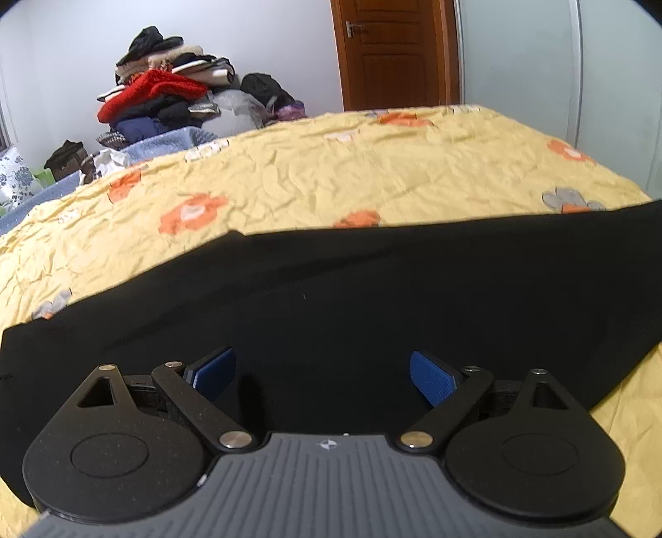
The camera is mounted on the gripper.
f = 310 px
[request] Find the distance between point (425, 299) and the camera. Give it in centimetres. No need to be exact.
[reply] 19
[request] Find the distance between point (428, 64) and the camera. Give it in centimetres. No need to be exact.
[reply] 201
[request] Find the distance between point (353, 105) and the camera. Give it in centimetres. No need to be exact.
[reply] 219
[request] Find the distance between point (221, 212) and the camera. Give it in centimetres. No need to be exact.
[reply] 33
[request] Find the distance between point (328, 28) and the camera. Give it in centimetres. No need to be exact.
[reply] 180
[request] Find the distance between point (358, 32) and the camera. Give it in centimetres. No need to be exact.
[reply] 181
